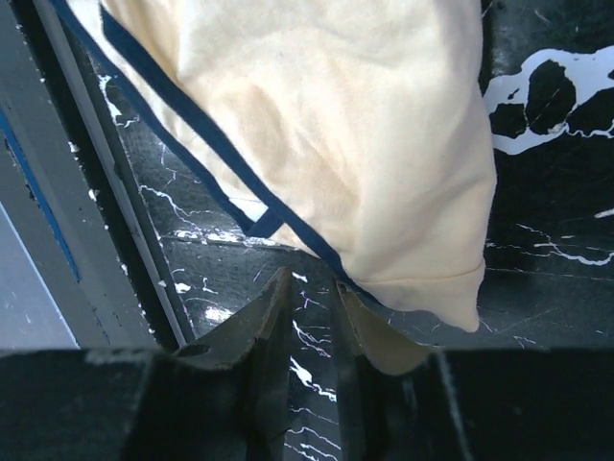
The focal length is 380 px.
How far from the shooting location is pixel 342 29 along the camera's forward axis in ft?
0.341

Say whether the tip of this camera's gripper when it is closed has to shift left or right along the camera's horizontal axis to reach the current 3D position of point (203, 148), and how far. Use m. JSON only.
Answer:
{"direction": "left", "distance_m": 0.042}

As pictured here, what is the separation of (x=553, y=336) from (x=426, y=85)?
0.302ft

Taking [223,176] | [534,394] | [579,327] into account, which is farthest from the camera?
[223,176]

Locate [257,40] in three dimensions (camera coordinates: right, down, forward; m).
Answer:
(-0.017, -0.061, 0.117)

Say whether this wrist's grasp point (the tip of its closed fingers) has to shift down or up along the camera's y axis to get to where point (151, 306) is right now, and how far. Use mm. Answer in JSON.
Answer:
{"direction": "down", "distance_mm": 30}

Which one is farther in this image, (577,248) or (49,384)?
(577,248)

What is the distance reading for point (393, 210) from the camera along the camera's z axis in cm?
11.1

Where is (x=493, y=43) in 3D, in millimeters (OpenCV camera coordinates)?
(48, -50, 97)

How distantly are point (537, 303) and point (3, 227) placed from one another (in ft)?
1.213

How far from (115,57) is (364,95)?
0.111 m

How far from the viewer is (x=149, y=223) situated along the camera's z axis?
0.213 m

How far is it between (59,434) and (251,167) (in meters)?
0.115

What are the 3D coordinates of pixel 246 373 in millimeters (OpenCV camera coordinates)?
(-13, 28, 75)

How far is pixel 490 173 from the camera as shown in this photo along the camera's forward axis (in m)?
0.106

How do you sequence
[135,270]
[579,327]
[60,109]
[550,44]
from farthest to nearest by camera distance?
[135,270] > [60,109] > [579,327] > [550,44]

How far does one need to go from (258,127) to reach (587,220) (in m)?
0.104

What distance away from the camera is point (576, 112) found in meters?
0.094

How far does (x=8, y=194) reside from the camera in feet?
0.865

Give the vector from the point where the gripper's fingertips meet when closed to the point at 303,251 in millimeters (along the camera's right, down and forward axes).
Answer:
(-1, -12, 10)

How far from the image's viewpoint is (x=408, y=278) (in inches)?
4.91

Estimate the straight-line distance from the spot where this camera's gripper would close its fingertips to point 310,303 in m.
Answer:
0.026

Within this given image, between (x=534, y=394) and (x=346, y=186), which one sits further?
(x=346, y=186)

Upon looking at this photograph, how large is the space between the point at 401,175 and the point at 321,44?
0.148ft

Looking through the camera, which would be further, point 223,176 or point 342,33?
point 223,176

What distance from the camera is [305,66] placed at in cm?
11.5

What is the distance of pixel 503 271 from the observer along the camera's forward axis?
0.122m
